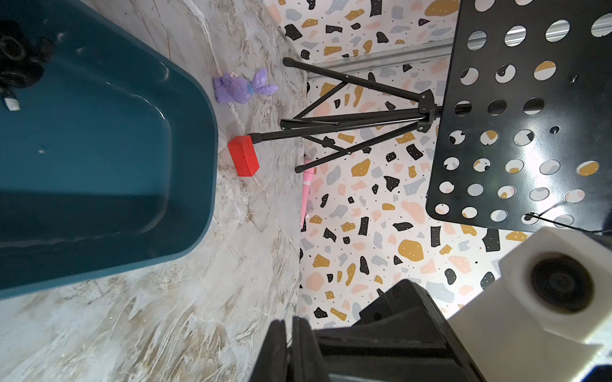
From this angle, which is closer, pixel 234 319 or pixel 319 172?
pixel 234 319

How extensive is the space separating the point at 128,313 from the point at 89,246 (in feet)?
0.276

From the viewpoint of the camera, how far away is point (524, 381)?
10.8cm

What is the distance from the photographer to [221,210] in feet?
1.207

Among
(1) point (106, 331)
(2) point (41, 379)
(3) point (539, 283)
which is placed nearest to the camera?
(3) point (539, 283)

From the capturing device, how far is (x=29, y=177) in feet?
0.537

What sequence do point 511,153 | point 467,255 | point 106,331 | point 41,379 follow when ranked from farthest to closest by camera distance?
1. point 467,255
2. point 511,153
3. point 106,331
4. point 41,379

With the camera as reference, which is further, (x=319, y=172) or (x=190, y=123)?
(x=319, y=172)

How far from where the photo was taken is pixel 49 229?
17.5 cm

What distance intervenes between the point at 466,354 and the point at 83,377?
0.298m

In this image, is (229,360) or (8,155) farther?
(229,360)

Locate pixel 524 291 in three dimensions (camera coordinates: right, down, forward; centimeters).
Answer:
(8.9, 3.8, 10.6)

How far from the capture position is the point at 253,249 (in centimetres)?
45.9

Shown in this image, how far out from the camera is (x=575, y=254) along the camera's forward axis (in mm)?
95

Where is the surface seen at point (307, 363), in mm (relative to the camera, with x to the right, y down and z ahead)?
(0, 46, 69)

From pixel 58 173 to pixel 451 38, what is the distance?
2.562ft

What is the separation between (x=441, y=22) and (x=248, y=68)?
0.458 meters

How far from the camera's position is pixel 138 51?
179 millimetres

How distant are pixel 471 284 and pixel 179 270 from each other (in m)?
0.669

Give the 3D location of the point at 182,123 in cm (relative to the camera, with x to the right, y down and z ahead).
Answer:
(-13.6, -6.9, 25.9)

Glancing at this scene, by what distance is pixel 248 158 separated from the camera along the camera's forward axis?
1.256 feet

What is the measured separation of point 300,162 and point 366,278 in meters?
0.358

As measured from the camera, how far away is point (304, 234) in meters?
0.760
